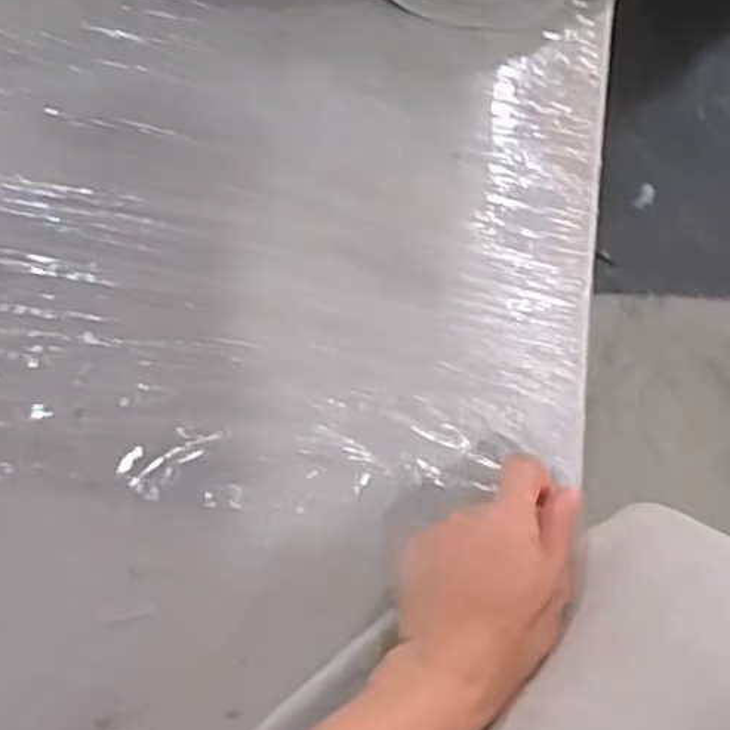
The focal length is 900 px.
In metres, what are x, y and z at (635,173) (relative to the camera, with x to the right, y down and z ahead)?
(0.435, -0.306, 1.379)

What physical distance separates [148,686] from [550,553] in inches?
10.29

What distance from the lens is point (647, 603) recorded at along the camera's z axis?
45.7cm

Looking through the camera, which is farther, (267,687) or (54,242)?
(54,242)

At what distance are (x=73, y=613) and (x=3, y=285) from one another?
9.10 inches

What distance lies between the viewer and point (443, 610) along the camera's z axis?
0.490m

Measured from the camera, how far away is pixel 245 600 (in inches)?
23.61

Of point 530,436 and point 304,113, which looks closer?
point 530,436

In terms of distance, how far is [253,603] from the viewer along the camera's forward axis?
598 millimetres

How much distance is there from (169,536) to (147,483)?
0.037 meters

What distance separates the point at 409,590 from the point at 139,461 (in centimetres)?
20.8

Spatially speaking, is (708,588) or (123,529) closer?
(708,588)

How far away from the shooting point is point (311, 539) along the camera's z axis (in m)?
0.598

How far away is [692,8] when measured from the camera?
1622 millimetres

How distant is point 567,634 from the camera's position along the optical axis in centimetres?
49.3

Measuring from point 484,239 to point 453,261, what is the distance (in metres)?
0.029

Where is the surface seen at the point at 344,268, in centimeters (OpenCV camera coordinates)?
(-1.3, -6.7, 61.4)

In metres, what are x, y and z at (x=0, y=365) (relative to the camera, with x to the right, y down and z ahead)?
(-0.244, -0.004, 0.654)

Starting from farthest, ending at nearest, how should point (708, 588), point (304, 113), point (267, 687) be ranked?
point (304, 113) → point (267, 687) → point (708, 588)

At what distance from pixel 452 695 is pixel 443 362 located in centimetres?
21.9

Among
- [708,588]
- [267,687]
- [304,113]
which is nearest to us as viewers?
[708,588]

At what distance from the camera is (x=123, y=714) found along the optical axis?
1.957 feet

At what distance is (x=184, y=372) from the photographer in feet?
2.061
